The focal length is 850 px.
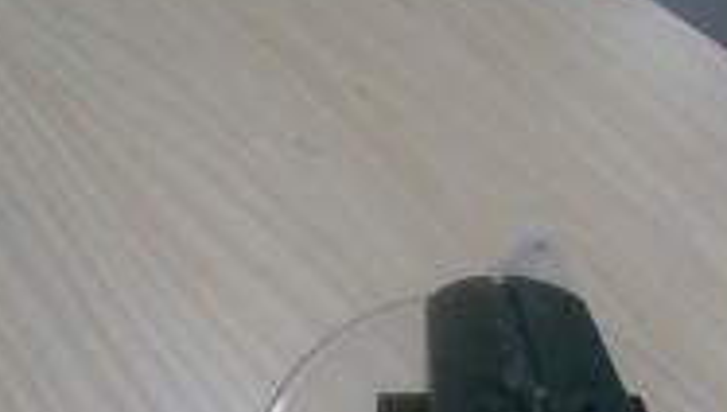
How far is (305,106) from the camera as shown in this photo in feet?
1.06

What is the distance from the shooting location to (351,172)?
11.74 inches

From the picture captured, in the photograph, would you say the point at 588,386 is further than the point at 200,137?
No

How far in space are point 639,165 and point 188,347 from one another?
0.589ft

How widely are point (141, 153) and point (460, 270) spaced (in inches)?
4.56

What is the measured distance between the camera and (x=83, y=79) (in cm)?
32.2

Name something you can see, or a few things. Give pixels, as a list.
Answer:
- shallow round lid [316,406]

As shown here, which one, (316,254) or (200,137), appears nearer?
(316,254)

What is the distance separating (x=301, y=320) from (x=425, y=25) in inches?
6.67

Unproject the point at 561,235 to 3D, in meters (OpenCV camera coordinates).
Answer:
(0.068, 0.010, 0.285)

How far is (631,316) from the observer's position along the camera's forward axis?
26.1cm

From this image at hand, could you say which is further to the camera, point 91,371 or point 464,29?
point 464,29

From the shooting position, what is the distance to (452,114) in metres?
0.33

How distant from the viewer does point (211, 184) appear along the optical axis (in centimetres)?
28.8

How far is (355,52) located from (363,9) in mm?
32

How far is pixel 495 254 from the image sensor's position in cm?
27.7

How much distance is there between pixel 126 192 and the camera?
0.28 meters

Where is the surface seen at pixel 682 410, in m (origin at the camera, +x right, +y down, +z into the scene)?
(0.093, 0.059, 0.236)
